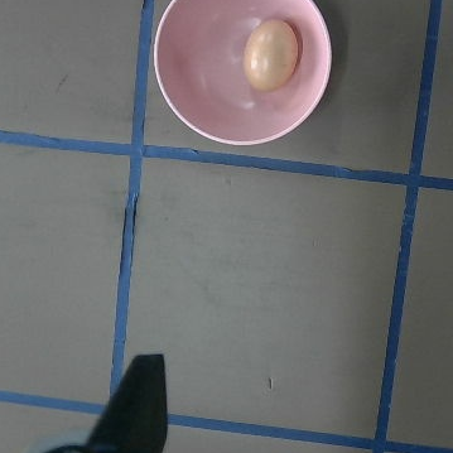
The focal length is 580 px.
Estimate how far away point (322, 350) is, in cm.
51.2
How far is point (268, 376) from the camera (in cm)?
51.6
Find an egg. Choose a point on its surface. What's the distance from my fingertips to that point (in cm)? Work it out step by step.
Where the fingertips would meet: at (340, 366), depth ≈ 16.0 cm
Egg: at (270, 53), depth ≈ 45.4 cm
Ahead = object depth − fingertip depth = 45.4 − 16.0 = 29.4 cm
Right of the fingertips ≈ -3.2 cm
Down from the fingertips ≈ -13.7 cm
Straight-line distance = √(ahead² + right² + down²) = √(29.4² + (-3.2)² + (-13.7)²) = 32.6 cm
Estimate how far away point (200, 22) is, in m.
0.467
